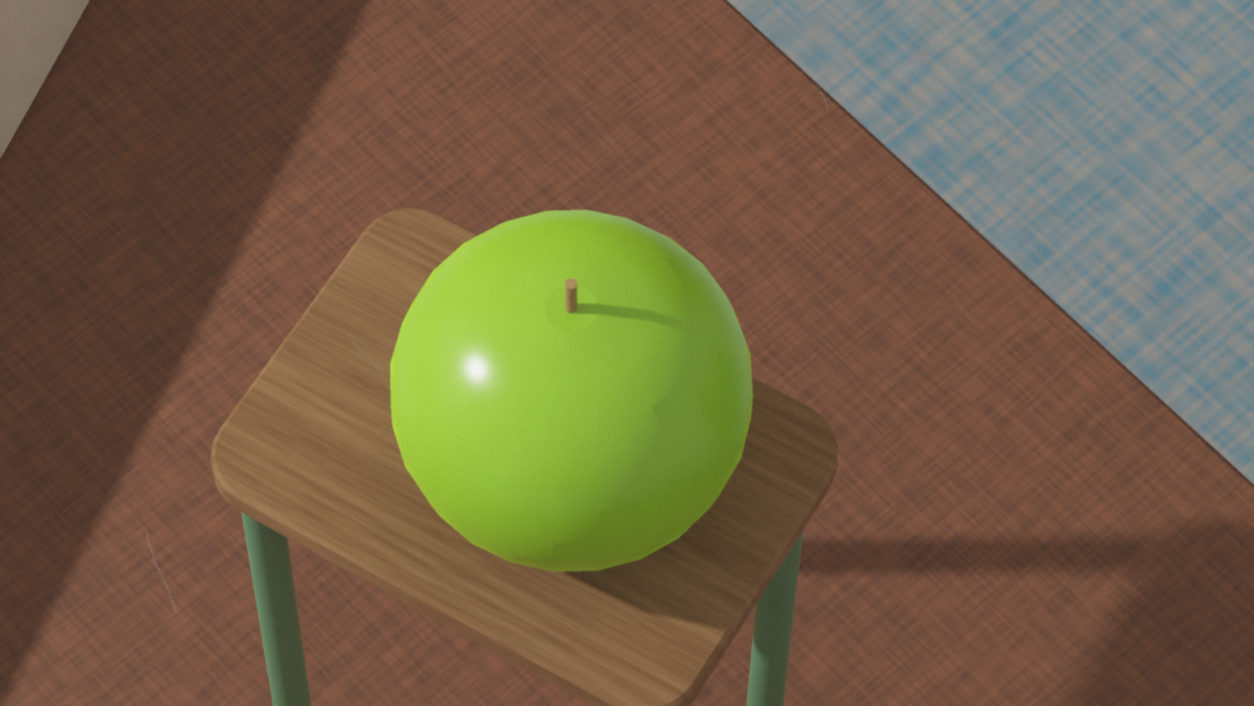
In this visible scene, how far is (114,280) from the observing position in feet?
3.570

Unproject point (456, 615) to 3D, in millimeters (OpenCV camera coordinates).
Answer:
(-37, 56, 859)

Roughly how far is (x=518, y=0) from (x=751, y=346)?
0.128 meters

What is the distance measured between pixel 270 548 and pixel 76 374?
19.0 cm

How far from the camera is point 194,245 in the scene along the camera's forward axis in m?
1.094

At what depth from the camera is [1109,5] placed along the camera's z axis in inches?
83.17

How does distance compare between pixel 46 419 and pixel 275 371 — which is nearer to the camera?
pixel 275 371

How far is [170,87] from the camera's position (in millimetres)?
1118

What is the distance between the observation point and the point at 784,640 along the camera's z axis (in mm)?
965

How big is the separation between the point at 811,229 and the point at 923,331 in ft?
0.142

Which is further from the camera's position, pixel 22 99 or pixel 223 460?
pixel 22 99

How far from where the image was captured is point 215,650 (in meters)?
1.036

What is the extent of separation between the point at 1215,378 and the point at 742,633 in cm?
100.3

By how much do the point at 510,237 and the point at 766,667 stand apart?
188mm

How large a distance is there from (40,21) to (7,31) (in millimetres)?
23

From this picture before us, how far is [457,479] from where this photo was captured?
0.821 meters

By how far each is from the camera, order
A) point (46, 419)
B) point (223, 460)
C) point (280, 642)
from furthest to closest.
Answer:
1. point (46, 419)
2. point (280, 642)
3. point (223, 460)

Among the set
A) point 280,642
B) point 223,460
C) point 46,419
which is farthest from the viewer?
point 46,419

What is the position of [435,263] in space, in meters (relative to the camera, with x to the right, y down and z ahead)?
(-0.043, -0.020, 0.900)

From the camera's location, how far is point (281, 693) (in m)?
0.971

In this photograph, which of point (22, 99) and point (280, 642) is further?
point (22, 99)

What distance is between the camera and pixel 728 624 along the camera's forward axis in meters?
0.858

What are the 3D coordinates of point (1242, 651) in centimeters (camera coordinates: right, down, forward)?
(15.9, 7.7, 103.9)
